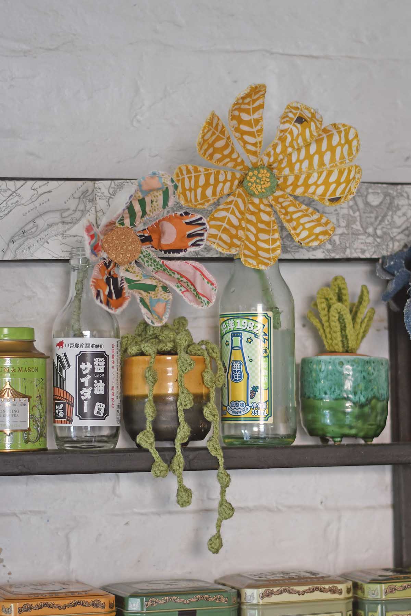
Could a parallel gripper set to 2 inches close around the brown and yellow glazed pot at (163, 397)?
no
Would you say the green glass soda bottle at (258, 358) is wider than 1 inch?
yes
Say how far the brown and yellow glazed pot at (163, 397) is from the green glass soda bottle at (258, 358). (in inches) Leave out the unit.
3.9
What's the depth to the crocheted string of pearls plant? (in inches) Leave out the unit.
39.6
